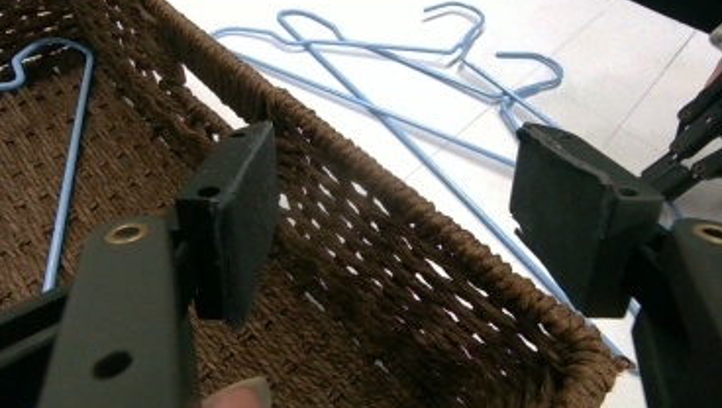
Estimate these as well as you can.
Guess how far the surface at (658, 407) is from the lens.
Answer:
The depth is 2.6 inches.
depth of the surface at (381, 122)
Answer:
Maybe 13.1 inches.
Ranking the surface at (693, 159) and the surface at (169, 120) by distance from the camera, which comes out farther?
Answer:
The surface at (693, 159) is further.
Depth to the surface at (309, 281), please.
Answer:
About 9.4 inches from the camera.
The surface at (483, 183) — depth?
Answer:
Depth: 12.2 inches.
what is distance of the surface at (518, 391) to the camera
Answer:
Roughly 5.6 inches.
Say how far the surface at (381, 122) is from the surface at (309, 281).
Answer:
About 5.9 inches.
